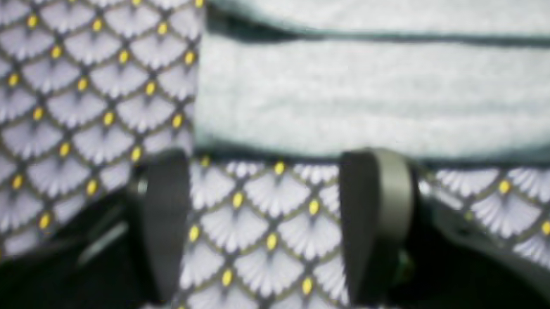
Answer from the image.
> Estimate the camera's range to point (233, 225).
around 189 millimeters
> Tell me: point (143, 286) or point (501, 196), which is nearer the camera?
point (143, 286)
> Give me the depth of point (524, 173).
around 202 millimeters
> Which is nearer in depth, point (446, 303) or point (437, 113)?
point (446, 303)
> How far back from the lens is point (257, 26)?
around 225 millimeters
